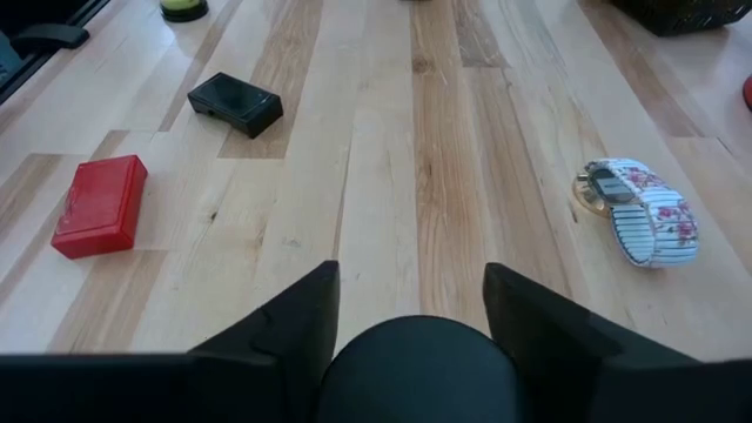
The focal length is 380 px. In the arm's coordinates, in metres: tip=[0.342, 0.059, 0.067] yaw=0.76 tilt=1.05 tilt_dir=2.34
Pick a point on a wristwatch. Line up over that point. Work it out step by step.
Wristwatch: pixel (623, 192)
Where the gripper would land: (403, 372)
Offset right in the picture ≈ 0.124 m
Offset up in the picture ≈ 0.089 m
Picture right, in the arm's axes = (cos(yaw), sin(yaw)) = (cos(0.76), sin(0.76)) = (0.725, 0.689)
Picture up, in the arm's axes = (-sin(yaw), cos(yaw)) = (-0.689, 0.725)
Move = offset right · picture right + offset up · picture up = 0.124 · (0.725, 0.689) + 0.089 · (-0.689, 0.725) = (0.029, 0.150) m
Target = tip + move = (0.342, 0.059) + (0.029, 0.150) = (0.371, 0.209) m
Distance to move = √(0.029² + 0.150²) = 0.153 m
Lined up already (within 0.02 m)? 0.153 ≥ 0.02, so no
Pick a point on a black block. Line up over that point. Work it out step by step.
Black block: pixel (226, 98)
Where the gripper would land: (403, 372)
Offset right in the picture ≈ -0.121 m
Offset up in the picture ≈ 0.183 m
Picture right, in the arm's axes = (cos(yaw), sin(yaw)) = (cos(0.76), sin(0.76)) = (0.725, 0.689)
Picture up, in the arm's axes = (-sin(yaw), cos(yaw)) = (-0.689, 0.725)
Move = offset right · picture right + offset up · picture up = -0.121 · (0.725, 0.689) + 0.183 · (-0.689, 0.725) = (-0.214, 0.049) m
Target = tip + move = (0.342, 0.059) + (-0.214, 0.049) = (0.128, 0.108) m
Distance to move = √((-0.214)² + 0.049²) = 0.220 m
Lined up already (within 0.02 m)? 0.220 ≥ 0.02, so no
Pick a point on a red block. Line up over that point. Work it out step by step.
Red block: pixel (98, 222)
Where the gripper would land: (403, 372)
Offset right in the picture ≈ -0.163 m
Offset up in the picture ≈ 0.071 m
Picture right, in the arm's axes = (cos(yaw), sin(yaw)) = (cos(0.76), sin(0.76)) = (0.725, 0.689)
Picture up, in the arm's axes = (-sin(yaw), cos(yaw)) = (-0.689, 0.725)
Move = offset right · picture right + offset up · picture up = -0.163 · (0.725, 0.689) + 0.071 · (-0.689, 0.725) = (-0.167, -0.061) m
Target = tip + move = (0.342, 0.059) + (-0.167, -0.061) = (0.175, -0.002) m
Distance to move = √((-0.167)² + (-0.061)²) = 0.178 m
Lined up already (within 0.02 m)? 0.178 ≥ 0.02, so no
